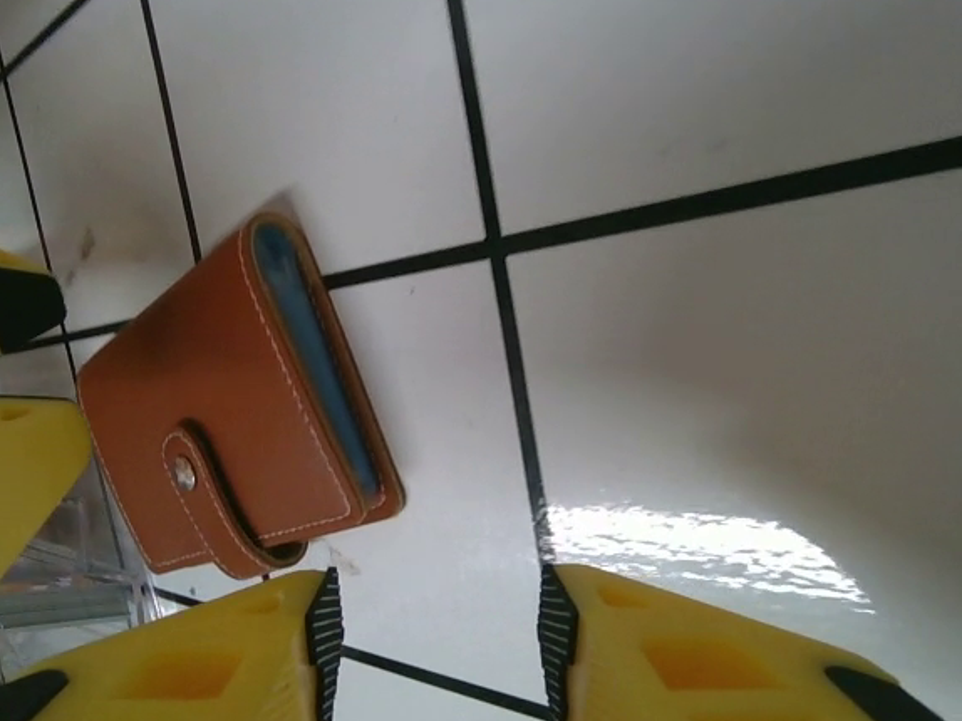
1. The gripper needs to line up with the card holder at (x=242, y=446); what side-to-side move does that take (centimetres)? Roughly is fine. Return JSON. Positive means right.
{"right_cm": -5}
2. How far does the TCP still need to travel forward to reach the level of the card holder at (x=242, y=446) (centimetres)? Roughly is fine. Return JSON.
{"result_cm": 7}
